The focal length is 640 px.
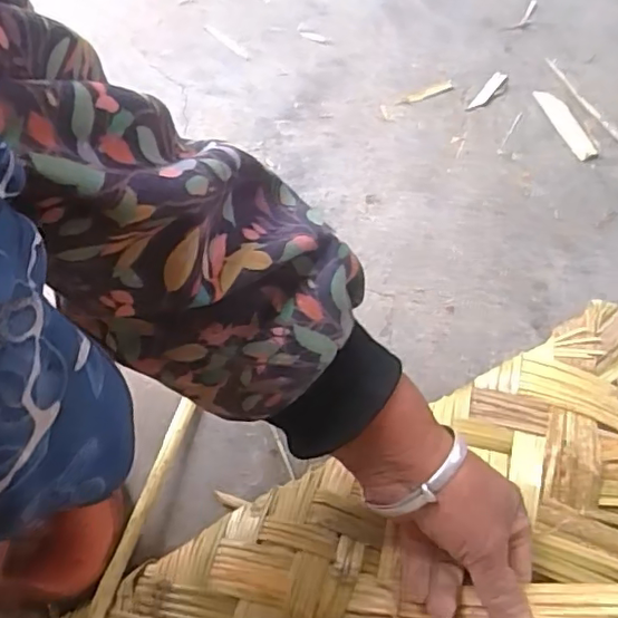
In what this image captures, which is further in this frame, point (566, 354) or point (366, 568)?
point (566, 354)

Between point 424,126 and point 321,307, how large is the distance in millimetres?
308

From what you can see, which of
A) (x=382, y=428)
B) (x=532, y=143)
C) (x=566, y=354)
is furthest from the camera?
(x=532, y=143)

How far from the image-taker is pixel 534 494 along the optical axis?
16.30 inches

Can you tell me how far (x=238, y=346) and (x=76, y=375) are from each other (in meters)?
0.145

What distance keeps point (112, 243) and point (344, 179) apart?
0.307m

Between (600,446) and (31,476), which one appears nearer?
(31,476)

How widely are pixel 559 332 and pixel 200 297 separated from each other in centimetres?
30.7

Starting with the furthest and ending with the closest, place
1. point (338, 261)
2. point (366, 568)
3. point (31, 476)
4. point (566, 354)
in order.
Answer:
point (566, 354) → point (366, 568) → point (338, 261) → point (31, 476)

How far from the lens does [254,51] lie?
56.4cm

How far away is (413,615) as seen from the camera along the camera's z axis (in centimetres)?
37.2

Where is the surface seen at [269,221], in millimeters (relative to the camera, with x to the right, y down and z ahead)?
(-19, -41, 303)

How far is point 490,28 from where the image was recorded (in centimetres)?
58.6

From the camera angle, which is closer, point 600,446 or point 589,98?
point 600,446

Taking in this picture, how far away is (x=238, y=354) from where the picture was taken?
0.298 metres

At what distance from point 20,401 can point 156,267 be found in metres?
0.126

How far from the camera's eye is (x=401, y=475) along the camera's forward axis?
0.337m

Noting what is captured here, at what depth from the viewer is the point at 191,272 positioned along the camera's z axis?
261 millimetres

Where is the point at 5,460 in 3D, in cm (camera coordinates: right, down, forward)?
(-6.6, 3.3, 14.0)

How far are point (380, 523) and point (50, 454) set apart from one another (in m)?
0.293

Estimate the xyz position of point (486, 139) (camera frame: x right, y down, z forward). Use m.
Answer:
(0.150, -0.143, 0.540)

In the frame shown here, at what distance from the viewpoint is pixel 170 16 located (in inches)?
22.98

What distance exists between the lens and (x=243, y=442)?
0.447 meters
